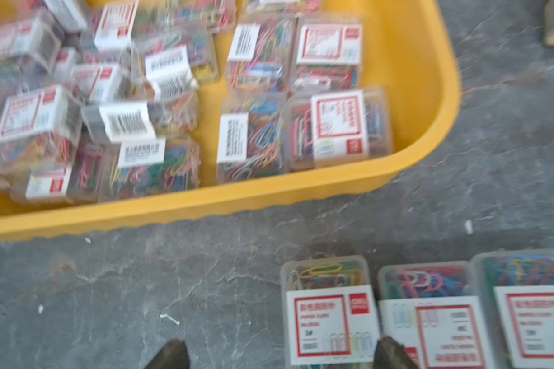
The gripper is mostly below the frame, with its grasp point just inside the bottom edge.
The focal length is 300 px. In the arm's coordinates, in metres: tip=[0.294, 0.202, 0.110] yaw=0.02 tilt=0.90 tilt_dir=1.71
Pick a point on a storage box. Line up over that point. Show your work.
Storage box: pixel (157, 210)
Where the gripper would land: (303, 342)
Offset right in the image: about -0.070 m
Offset up in the image: about 0.057 m
Image right, in the arm's axes = (cos(yaw), sin(yaw)) = (cos(0.02), sin(0.02)) = (1.000, 0.020)
Image up, in the arm's axes = (-sin(yaw), cos(yaw)) = (-0.020, 1.000)
Move = offset right * image right + offset up * image up = -0.070 * (1.000, 0.020) + 0.057 * (-0.020, 1.000) = (-0.071, 0.056) m
New position = tip + move = (0.294, 0.202) + (-0.071, 0.056) = (0.223, 0.258) m
Distance to move = sqrt((-0.071)^2 + 0.056^2) = 0.090 m
Lined up before moving (within 0.02 m)? 0.090 >= 0.02, so no
